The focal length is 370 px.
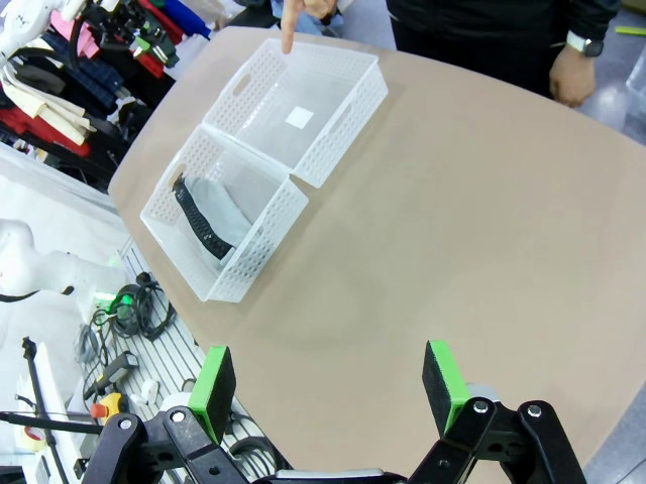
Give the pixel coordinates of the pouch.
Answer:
(214, 225)

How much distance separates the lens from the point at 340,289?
1.552 feet

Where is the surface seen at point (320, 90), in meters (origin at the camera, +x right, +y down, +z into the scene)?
(-0.005, -0.282, 0.610)

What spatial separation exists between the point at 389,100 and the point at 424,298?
31.2cm

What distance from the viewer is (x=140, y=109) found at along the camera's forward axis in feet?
10.09

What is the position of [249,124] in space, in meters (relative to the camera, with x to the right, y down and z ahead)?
(-0.144, -0.244, 0.679)

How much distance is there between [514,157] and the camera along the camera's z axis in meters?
0.41

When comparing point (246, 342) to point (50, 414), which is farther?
point (50, 414)

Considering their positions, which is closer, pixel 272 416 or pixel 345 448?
pixel 345 448

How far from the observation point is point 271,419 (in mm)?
463

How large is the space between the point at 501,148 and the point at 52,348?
95.95 inches

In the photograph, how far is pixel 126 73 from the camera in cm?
157.5

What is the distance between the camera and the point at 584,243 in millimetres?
336

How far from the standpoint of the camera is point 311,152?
483 millimetres

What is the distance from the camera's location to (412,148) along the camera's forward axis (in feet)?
1.59

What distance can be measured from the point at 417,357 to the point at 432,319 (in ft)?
0.15

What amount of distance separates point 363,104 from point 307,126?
0.12 metres

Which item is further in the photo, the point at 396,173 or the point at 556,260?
the point at 396,173
